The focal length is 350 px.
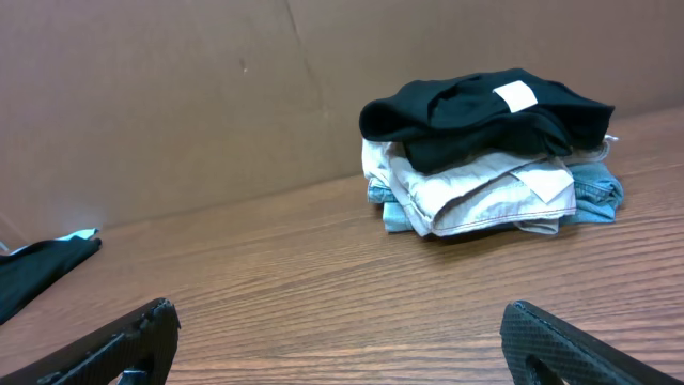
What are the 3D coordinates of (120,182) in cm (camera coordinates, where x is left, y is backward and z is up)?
(44.9, -70.6, 1.7)

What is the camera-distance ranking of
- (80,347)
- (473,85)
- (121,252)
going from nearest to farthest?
(80,347) < (473,85) < (121,252)

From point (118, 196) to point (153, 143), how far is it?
0.172m

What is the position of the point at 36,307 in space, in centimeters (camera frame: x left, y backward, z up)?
(47.9, -54.5, -18.5)

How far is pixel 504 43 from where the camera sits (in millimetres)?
514

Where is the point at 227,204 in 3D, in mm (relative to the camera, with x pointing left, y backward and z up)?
(225, -698, -28)

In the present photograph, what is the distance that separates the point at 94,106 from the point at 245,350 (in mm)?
543

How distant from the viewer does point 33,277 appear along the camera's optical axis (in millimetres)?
607

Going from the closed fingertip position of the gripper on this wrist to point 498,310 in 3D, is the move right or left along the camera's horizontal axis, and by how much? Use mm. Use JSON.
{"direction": "right", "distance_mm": 139}

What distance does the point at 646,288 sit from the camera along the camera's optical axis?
0.914 ft

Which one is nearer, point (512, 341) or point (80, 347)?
point (80, 347)

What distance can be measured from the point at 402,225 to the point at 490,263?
0.114 meters

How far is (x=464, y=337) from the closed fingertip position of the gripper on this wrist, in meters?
0.236

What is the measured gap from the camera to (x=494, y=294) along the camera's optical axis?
12.44 inches

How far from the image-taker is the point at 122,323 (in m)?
0.075

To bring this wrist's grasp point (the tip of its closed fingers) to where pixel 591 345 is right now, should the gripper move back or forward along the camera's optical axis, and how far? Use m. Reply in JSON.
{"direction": "back", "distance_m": 0.029}

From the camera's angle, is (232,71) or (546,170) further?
(232,71)

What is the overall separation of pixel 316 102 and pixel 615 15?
0.449m

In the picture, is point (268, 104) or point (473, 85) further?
point (268, 104)

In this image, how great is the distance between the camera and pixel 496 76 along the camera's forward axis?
1.255 feet

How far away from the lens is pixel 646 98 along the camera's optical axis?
0.536 metres

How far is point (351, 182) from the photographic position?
2.043ft

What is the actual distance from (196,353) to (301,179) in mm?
368

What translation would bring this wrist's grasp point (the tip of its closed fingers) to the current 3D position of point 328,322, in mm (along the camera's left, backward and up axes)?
(10, -249, -96)

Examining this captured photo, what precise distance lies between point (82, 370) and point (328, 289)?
337 millimetres

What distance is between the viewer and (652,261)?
0.299 meters

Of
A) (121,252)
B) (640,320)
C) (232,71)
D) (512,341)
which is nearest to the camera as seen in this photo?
(512,341)
